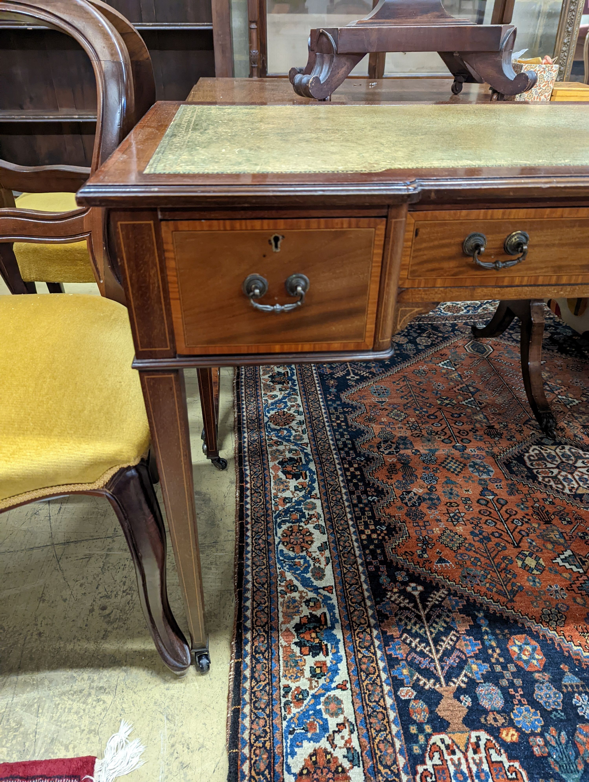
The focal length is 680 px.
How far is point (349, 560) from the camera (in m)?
1.527
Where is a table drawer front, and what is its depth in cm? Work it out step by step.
Position in the image: (274, 261)
Opposite edges: (170, 286), (378, 281)
Size in the image = sqrt((378 - 170)^2 + (286 - 281)^2) = 208 px
Real size: about 30.2 cm
Depth = focal length * real size / size in the image = 680 * 30.2 / 208 = 98.7 cm
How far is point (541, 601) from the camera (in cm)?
145.1
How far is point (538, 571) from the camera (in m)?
1.512
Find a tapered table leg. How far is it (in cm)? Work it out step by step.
Position in the image: (177, 491)
Opposite edges: (160, 371), (202, 669)
Size in the image = sqrt((202 - 160)^2 + (669 - 371)^2) = 301 px
Real size: about 49.7 cm
Depth = focal length * real size / size in the image = 680 * 49.7 / 301 = 112.3 cm
